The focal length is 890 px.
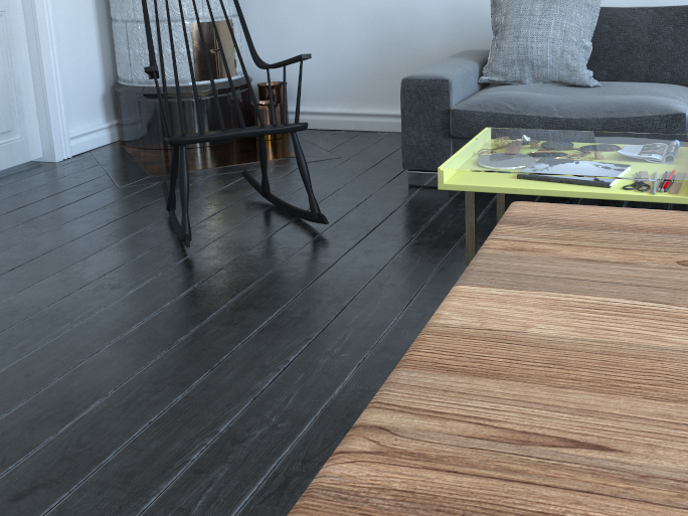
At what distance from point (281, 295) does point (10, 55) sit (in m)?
2.44

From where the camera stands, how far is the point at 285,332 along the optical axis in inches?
97.0

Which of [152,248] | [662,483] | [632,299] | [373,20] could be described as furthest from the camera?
[373,20]

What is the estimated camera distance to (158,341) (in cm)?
246

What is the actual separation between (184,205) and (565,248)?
2.42m

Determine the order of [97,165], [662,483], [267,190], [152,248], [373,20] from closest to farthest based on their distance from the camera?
1. [662,483]
2. [152,248]
3. [267,190]
4. [97,165]
5. [373,20]

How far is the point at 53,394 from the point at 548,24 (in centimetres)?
269

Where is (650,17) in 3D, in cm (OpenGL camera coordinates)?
(142, 111, -396)

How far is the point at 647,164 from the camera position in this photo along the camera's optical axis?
395 inches

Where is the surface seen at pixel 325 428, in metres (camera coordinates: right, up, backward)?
(-0.04, -0.37, -1.97)

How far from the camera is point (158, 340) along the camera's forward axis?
8.08 ft

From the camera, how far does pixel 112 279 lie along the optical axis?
2.94 metres

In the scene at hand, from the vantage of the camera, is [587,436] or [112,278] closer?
[587,436]

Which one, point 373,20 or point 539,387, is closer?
point 539,387

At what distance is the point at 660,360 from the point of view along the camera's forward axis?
630mm

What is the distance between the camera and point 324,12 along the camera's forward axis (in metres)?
4.94

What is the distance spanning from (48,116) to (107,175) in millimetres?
544

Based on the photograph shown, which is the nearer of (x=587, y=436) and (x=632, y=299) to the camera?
(x=587, y=436)

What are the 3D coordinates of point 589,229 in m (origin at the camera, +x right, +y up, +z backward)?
(0.25, 0.03, -0.90)

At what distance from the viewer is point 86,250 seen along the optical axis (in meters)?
3.22

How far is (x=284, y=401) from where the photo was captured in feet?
6.87

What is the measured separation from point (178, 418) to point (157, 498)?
0.30 m

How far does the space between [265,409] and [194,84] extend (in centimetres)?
187
